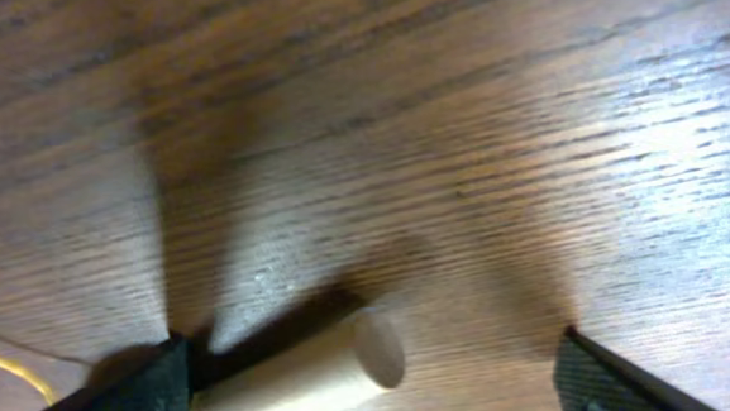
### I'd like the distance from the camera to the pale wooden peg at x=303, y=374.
Looks like 7.5 centimeters.

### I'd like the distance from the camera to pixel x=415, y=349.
Looks like 9.2 centimeters.

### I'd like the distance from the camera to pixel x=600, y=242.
Looks like 7.1 centimeters.

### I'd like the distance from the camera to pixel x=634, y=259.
Looks like 7.4 centimeters.

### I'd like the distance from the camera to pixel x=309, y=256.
Looks like 7.5 centimeters.

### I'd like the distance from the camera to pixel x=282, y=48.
Looks like 5.3 centimeters.

